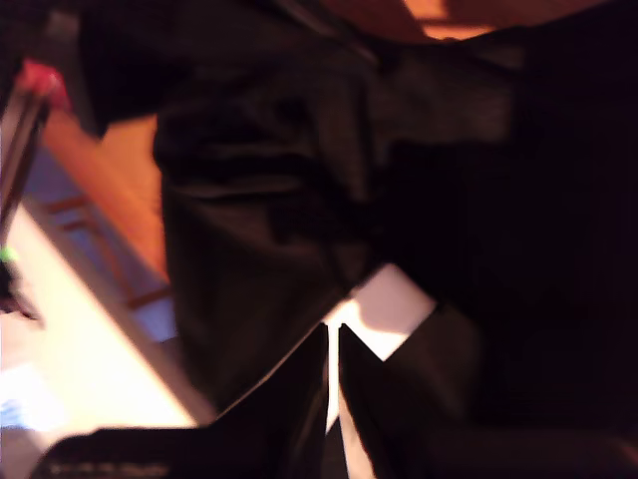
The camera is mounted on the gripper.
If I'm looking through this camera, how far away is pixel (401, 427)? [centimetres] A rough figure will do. 8 centimetres or so.
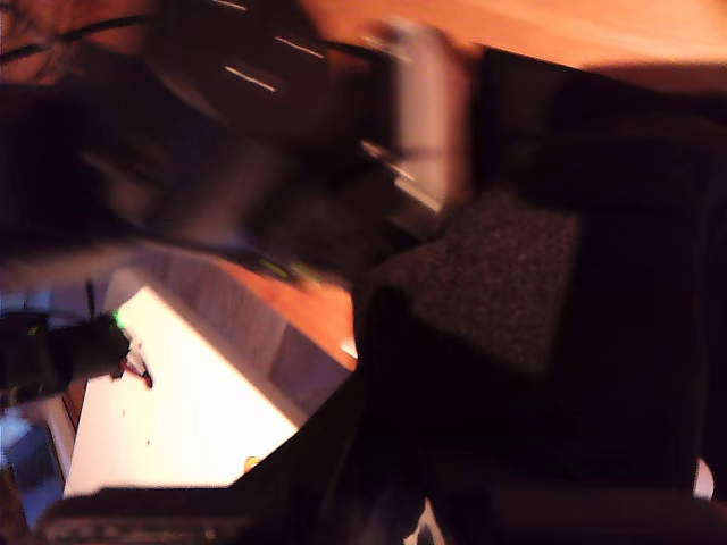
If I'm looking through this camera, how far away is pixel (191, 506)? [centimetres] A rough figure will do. 5 centimetres or so.
